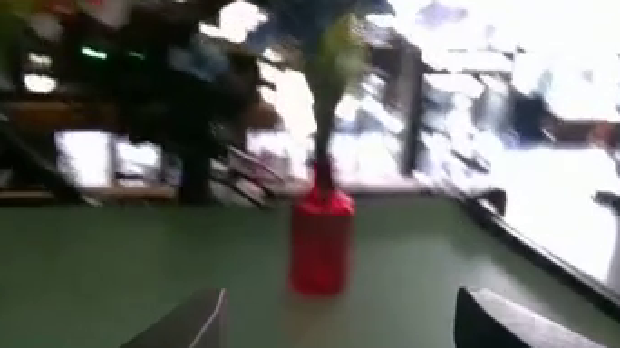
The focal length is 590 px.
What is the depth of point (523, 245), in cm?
66.7
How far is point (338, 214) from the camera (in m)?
0.543
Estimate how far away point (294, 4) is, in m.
0.437
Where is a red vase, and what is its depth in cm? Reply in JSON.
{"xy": [325, 211], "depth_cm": 53.9}
